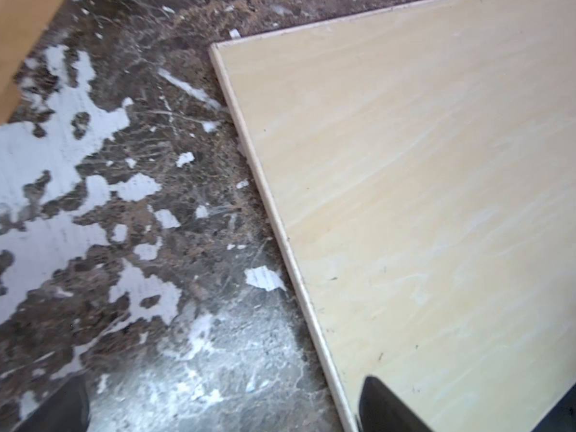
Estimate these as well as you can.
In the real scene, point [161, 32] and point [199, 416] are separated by 20.7 cm, point to point.
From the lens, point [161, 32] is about 18.2 cm away.
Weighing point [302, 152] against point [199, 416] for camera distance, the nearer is point [199, 416].
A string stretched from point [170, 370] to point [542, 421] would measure 28.8 cm.
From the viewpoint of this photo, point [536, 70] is 36.2 cm away.
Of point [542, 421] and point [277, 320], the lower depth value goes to point [277, 320].
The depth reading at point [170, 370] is 16.5 cm.
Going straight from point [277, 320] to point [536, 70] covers 34.6 cm.
